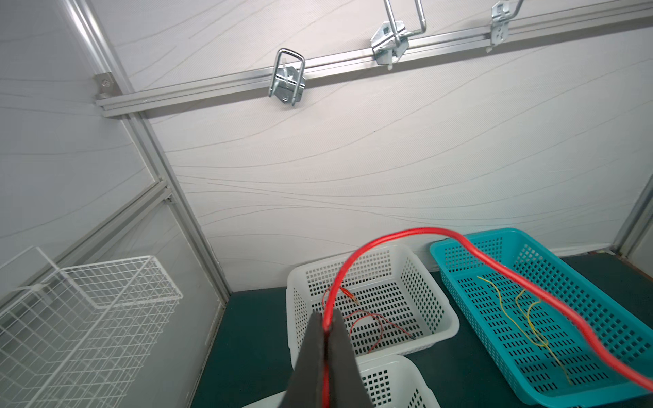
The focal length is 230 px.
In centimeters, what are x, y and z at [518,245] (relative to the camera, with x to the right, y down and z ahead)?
(53.2, 12.6, 62.0)

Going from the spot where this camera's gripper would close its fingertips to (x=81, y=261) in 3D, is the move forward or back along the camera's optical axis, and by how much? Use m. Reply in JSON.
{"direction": "forward", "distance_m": 0.252}

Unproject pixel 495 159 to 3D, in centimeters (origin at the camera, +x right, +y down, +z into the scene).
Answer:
(40.6, -7.9, 53.6)

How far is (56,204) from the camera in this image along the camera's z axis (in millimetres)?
344

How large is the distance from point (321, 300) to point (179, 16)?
68.6cm

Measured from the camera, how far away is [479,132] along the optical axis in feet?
1.65

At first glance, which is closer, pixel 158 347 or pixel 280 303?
pixel 158 347

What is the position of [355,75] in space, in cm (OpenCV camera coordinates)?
(6.7, -22.1, 45.0)

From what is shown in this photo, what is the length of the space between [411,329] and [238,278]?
525mm

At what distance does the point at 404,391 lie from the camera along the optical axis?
42.1cm

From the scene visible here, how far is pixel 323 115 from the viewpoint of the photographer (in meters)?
0.49

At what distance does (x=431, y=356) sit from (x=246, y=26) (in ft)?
2.41

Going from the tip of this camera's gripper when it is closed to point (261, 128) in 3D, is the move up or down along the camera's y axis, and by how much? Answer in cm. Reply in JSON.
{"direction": "up", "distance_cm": 18.9}

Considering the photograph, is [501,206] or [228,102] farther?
[501,206]

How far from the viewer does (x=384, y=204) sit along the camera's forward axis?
60.0cm

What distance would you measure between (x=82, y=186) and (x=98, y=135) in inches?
3.85

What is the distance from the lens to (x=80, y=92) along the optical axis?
39.8cm

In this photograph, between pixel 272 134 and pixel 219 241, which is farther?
pixel 219 241

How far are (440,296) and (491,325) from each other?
0.16 meters

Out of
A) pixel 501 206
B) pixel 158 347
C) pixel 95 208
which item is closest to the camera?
pixel 95 208

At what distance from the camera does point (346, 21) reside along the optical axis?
41.1 centimetres

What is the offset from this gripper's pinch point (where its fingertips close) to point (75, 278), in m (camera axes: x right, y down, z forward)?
(-0.349, 0.060, 0.230)

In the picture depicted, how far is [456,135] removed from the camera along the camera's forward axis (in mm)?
507

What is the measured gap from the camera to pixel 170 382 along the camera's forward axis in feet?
1.66

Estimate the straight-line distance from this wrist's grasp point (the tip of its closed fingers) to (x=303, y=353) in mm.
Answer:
22

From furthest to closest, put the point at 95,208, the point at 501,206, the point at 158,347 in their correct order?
the point at 501,206
the point at 158,347
the point at 95,208

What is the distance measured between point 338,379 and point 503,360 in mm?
504
